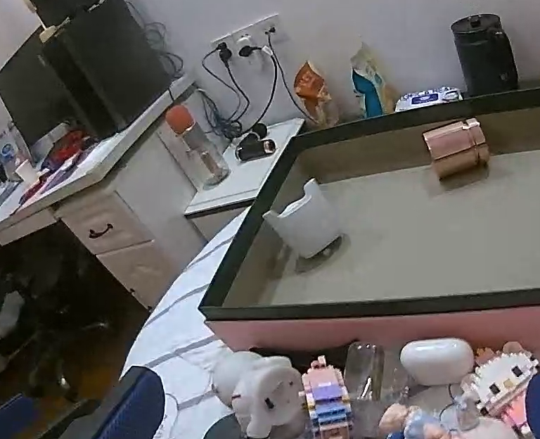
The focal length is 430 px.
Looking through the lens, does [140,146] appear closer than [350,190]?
No

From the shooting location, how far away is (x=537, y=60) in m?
0.958

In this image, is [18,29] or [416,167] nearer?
[416,167]

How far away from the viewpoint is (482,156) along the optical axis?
0.344 meters

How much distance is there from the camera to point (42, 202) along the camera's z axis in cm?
119.5

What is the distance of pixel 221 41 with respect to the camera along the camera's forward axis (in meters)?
1.264

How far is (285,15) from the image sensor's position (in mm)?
1152

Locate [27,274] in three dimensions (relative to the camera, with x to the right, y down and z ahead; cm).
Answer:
(-107.0, 21.3, 167.7)

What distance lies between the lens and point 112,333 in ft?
5.927

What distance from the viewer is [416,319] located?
0.230 metres

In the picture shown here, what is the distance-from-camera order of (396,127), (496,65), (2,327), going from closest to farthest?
(396,127) < (496,65) < (2,327)

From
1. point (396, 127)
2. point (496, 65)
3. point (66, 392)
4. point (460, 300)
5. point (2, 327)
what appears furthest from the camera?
point (66, 392)

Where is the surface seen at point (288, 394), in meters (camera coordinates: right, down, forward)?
(0.009, 0.106, 0.249)

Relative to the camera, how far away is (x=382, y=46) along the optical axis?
1.116 metres

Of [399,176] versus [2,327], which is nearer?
[399,176]

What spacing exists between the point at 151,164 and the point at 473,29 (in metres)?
0.911

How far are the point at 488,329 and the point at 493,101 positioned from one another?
230 millimetres

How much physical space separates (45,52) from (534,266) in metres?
1.269

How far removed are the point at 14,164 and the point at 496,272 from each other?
225.7 cm

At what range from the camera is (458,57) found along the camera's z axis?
1049 mm

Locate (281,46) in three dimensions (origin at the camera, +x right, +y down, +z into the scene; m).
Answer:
(0.021, -0.513, 1.223)

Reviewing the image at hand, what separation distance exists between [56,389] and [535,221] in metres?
1.968

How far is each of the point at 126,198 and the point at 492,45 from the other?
38.61 inches
